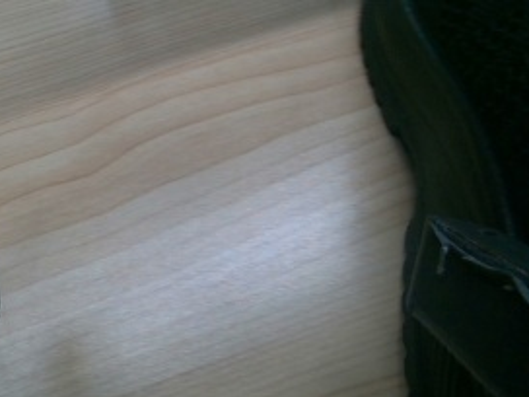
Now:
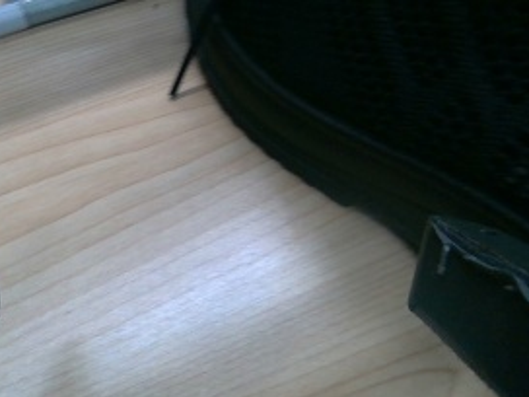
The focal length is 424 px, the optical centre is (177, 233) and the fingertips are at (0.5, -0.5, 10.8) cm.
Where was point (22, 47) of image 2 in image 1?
out of view
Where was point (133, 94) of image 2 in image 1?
[300, 35]
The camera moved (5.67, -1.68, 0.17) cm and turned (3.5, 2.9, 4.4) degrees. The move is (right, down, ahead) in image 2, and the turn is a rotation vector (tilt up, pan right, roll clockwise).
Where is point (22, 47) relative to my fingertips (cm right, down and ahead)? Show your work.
Match in image 1: out of view, so can't triangulate
Depth by eye ≈ 19.0 cm
Right of the camera = (x - centre x) * depth / focal length = (22 - 177) * 19.0 / 424 = -6.9 cm
Down from the camera = (y - centre y) * depth / focal length = (47 - 233) * 19.0 / 424 = -8.3 cm
From the fingertips = (right, down, depth) - fingertips = (-6.9, -8.3, 19.0) - (0.5, -0.5, 10.8) = (-7.4, -7.8, 8.2) cm
Between the fingers? no
